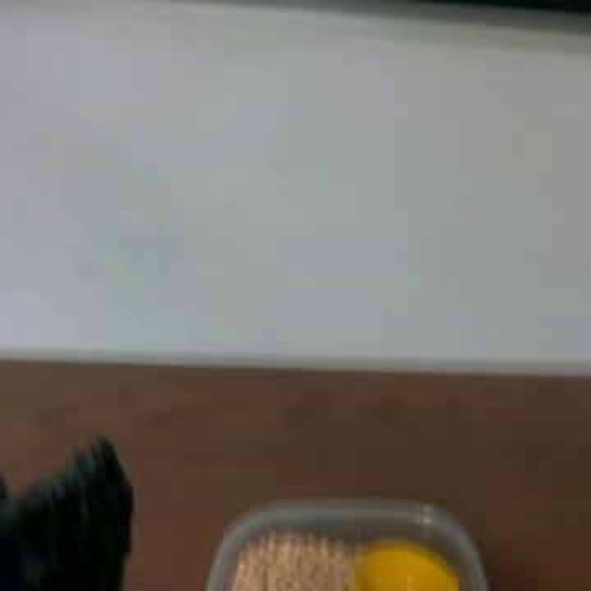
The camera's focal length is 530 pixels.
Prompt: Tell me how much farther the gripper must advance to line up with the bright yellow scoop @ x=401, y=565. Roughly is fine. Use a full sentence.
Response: In the gripper's forward direction, the gap from the tips to the bright yellow scoop @ x=401, y=565 measures 16 centimetres.

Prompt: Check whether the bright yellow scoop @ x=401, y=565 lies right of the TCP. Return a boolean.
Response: true

